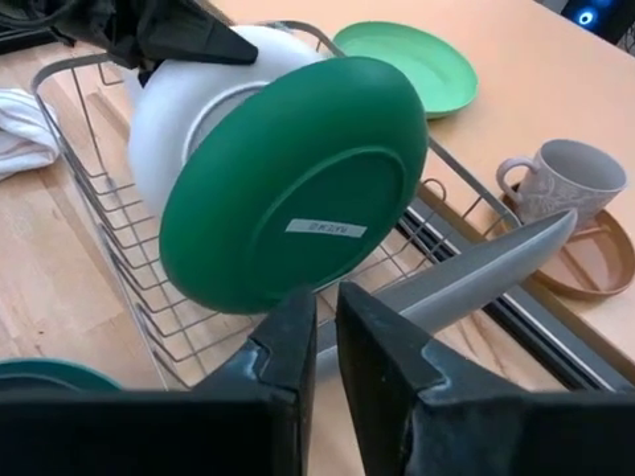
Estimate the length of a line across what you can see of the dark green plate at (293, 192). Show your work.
Real span: about 22.5 cm
Edge pixels: (187, 295), (405, 77)
Apparent span = sqrt((405 - 187)^2 + (295 - 77)^2) = 308 px
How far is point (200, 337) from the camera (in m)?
0.42
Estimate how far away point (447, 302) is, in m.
0.19
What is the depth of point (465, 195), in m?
0.61
